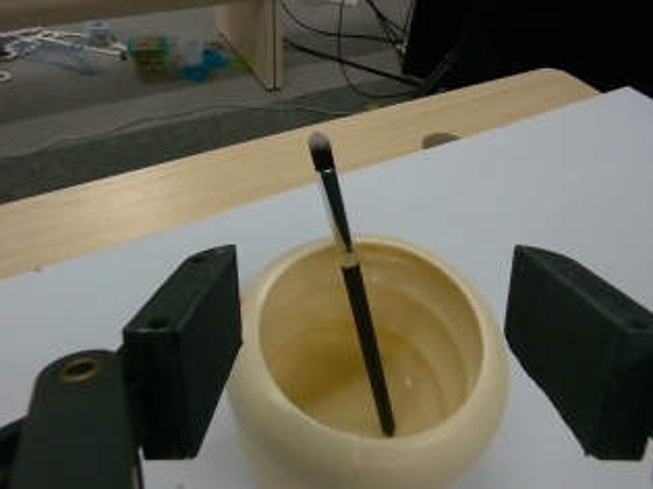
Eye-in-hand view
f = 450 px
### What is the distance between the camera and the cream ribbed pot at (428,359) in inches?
The depth is 8.3 inches.

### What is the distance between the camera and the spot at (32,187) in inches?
The depth is 51.1 inches.

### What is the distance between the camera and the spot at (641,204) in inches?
The depth is 14.4 inches.

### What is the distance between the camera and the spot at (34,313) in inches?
The depth is 10.4 inches.

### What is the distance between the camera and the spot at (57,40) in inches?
The depth is 74.5 inches.

